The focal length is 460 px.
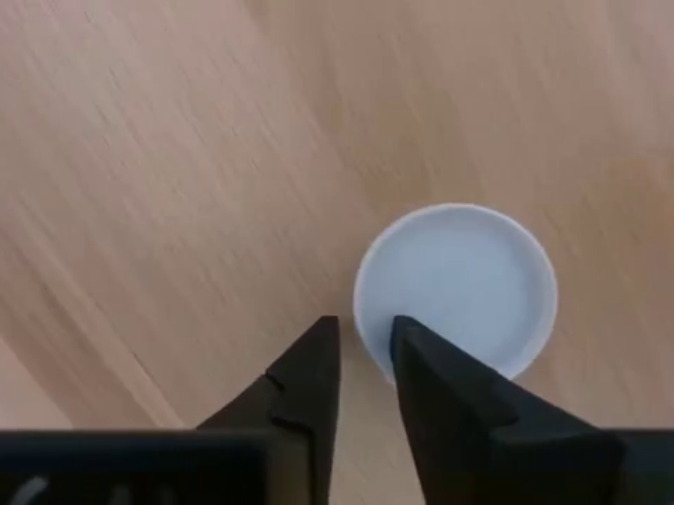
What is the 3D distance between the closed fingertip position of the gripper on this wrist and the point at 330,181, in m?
0.051

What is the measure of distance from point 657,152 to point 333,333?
110 millimetres

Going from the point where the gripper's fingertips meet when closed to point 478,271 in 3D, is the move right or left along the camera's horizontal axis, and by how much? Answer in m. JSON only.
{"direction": "right", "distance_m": 0.032}

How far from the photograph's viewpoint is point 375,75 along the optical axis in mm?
131

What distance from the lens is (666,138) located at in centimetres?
13.1

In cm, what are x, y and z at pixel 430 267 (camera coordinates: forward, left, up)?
(13.1, -2.7, -0.4)

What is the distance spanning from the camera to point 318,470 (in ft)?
0.203

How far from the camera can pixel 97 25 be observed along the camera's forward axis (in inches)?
5.11

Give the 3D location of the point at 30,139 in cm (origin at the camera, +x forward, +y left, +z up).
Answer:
(14.0, 9.7, 3.6)

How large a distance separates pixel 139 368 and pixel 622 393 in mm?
162

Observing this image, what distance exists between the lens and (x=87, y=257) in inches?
5.83

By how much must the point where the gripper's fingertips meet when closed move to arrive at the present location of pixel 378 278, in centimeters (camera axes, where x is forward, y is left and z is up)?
(2.3, -0.4, 1.2)

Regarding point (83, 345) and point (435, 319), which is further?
point (83, 345)

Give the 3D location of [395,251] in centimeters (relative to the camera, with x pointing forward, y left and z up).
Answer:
(13.1, -1.7, 0.0)

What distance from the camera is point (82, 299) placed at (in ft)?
0.497

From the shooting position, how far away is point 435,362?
0.079 metres

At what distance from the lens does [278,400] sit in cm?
6.5

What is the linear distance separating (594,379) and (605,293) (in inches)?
1.14

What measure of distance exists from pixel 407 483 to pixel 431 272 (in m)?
0.079

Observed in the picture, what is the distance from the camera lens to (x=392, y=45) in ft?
0.422

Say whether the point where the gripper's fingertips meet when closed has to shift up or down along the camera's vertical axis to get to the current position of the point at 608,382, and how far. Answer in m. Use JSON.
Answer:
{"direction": "down", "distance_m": 0.023}

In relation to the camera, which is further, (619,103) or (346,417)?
(346,417)

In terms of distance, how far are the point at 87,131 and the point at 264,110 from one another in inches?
2.21

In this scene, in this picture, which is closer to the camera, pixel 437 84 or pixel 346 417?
pixel 437 84

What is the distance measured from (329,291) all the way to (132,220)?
6.7 cm
